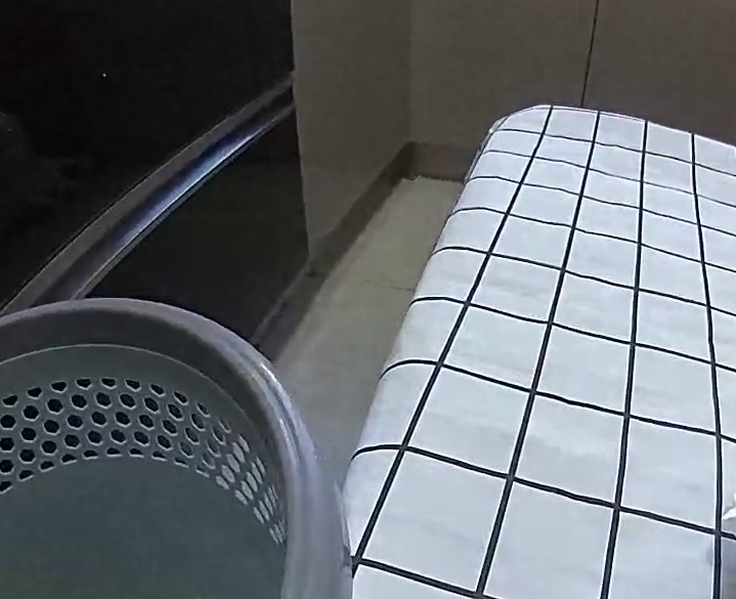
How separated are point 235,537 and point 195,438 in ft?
0.19

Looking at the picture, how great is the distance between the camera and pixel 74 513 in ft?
1.01

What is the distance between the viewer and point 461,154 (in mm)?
1301

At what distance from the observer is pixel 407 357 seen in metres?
0.26

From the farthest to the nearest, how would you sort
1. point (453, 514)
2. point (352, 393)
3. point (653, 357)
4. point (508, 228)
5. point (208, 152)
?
1. point (352, 393)
2. point (208, 152)
3. point (508, 228)
4. point (653, 357)
5. point (453, 514)

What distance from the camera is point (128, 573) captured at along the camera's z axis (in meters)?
0.34

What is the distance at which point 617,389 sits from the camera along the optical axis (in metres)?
0.24

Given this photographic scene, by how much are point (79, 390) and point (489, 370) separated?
196 mm

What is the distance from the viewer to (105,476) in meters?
0.31

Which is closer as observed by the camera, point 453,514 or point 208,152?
point 453,514

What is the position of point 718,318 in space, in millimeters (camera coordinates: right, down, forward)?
(173, 3, 279)

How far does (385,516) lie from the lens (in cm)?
19.3

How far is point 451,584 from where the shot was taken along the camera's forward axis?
0.17m

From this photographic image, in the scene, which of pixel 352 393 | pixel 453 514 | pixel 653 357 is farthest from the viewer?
pixel 352 393

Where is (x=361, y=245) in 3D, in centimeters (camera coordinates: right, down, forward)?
(-1.2, -10.0, 115.5)

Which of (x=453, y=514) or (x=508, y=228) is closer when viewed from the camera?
(x=453, y=514)

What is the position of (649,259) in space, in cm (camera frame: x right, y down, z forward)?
(15.2, -2.7, 32.1)

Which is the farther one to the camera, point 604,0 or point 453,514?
point 604,0

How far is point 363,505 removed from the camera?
197 mm

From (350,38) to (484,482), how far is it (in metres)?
0.87

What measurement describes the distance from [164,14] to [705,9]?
0.92 m

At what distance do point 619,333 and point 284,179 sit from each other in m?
0.62

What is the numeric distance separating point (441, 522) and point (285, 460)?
0.05 metres
